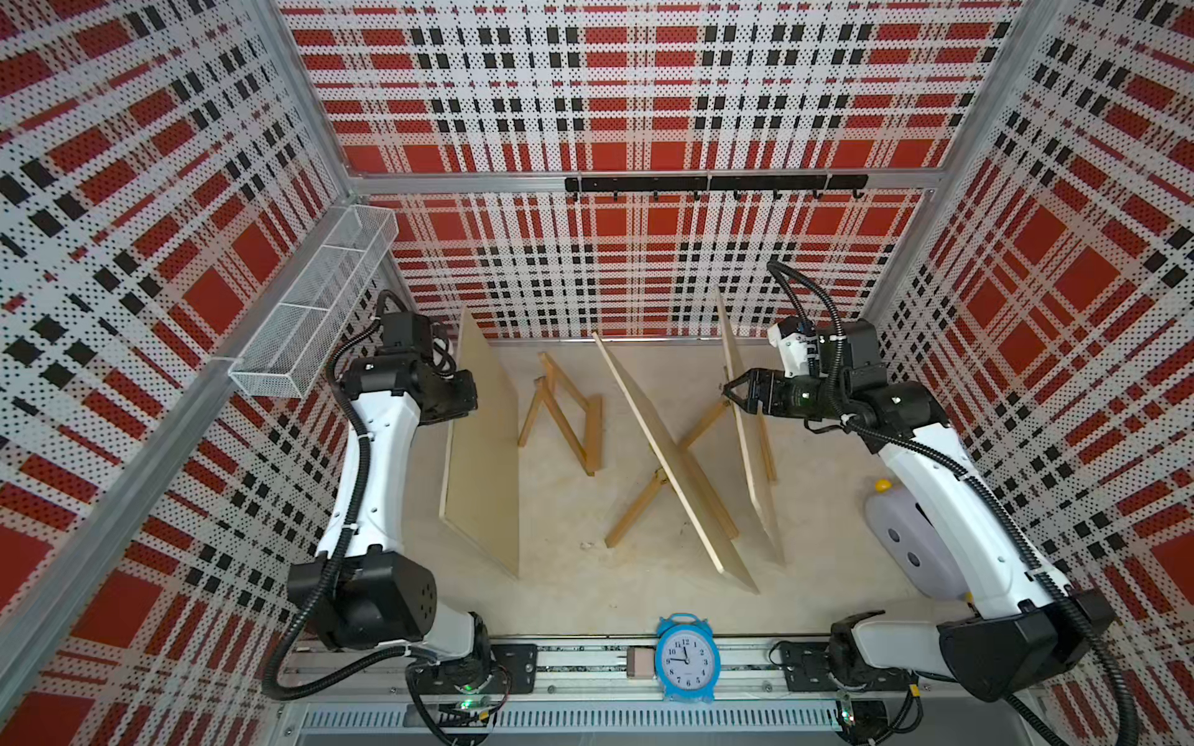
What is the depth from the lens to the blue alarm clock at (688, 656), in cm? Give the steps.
Edge pixels: (657, 656), (719, 656)
Actual size: about 10.1 cm
Size in the image = 719 - 657 = 62 px
Focal length: about 460 px
Depth = focal length * actual size / size in the image = 460 * 10.1 / 62 = 74.9 cm
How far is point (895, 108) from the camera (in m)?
0.83
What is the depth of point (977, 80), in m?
0.80
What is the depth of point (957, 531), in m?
0.44
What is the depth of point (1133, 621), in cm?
60.2
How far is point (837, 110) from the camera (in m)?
0.83
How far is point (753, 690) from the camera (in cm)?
73.8
